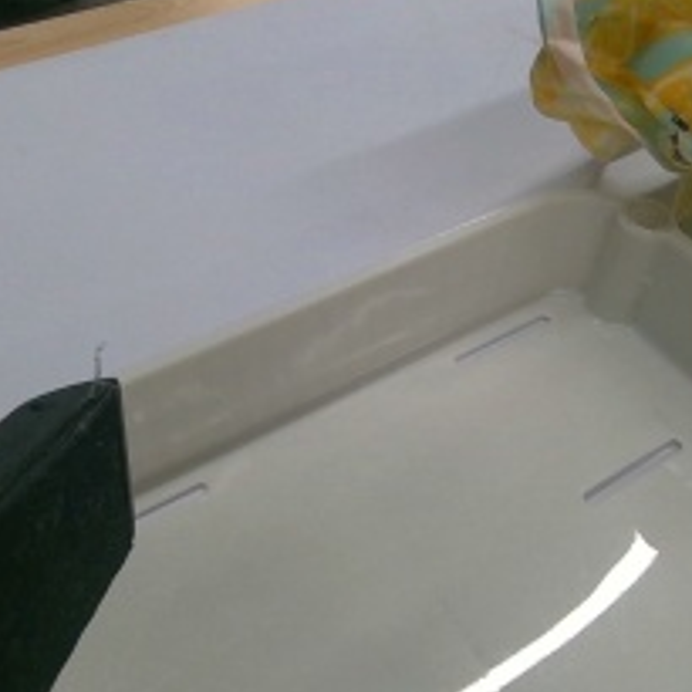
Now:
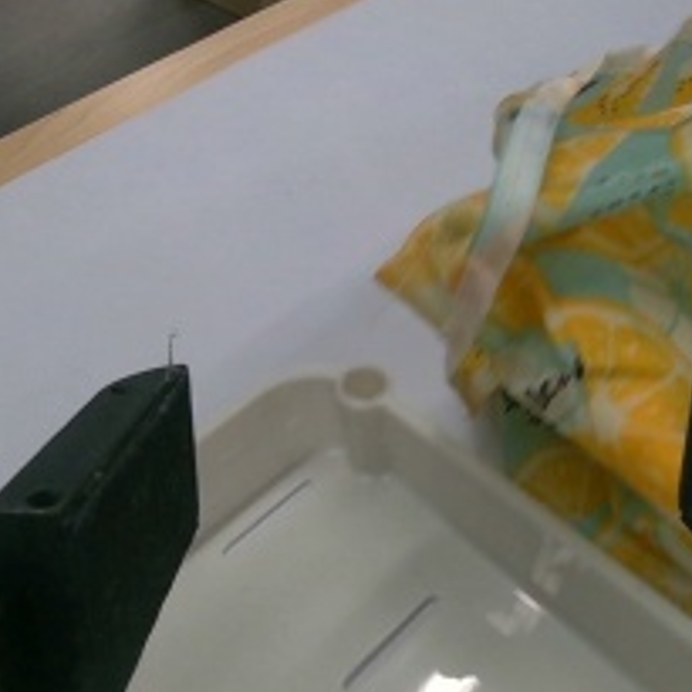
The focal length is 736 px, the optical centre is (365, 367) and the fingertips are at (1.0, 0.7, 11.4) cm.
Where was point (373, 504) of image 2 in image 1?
[609, 351]
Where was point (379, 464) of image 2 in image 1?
[627, 312]
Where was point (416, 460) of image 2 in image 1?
[681, 305]
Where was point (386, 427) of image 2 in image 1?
[663, 263]
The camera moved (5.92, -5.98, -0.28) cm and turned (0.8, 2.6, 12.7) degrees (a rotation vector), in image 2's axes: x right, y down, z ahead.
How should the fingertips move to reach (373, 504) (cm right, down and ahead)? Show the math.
Match in image 1: (609, 351)
Lens distortion: small
Without the rotation = (609, 351) rotated by (-0.8, -2.6, -12.7) degrees = (564, 313)
Disparity in x = 564 − 373 = 191 px
Pixels from centre = 564 − 365 = 199 px
Depth = (focal length × move right − pixels from centre × move ahead) / disparity = (736 × 5.92 − 199 × (-0.28)) / 191 = (4357.12 − (-55.72)) / 191 = 4412.84 / 191 = 23.1 cm
Right of the camera = (x − centre x) × depth / focal length = (373 − 365) × 23.1 / 736 = 0.3 cm
Down from the camera = (y − centre y) × depth / focal length = (504 − 367) × 23.1 / 736 = 4.3 cm
From the fingertips = (right, down, depth) − fingertips = (0.3, 4.3, 23.1) − (1.0, 0.7, 11.4) = (-0.7, 3.6, 11.7) cm
Between the fingers? no
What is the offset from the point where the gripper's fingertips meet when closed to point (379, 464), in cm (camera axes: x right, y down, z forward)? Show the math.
Match in image 1: (627, 312)
Lens distortion: small
Without the rotation = (627, 312) rotated by (-0.8, -2.6, -12.7) degrees = (573, 271)
Disparity in x = 573 − 379 = 194 px
Pixels from centre = 573 − 365 = 208 px
Depth = (focal length × move right − pixels from centre × move ahead) / disparity = (736 × 5.92 − 208 × (-0.28)) / 194 = (4357.12 − (-58.24)) / 194 = 4415.36 / 194 = 22.8 cm
Right of the camera = (x − centre x) × depth / focal length = (379 − 365) × 22.8 / 736 = 0.4 cm
Down from the camera = (y − centre y) × depth / focal length = (464 − 367) × 22.8 / 736 = 3.0 cm
From the fingertips = (right, down, depth) − fingertips = (0.4, 3.0, 22.8) − (1.0, 0.7, 11.4) = (-0.6, 2.3, 11.4) cm
Between the fingers? no
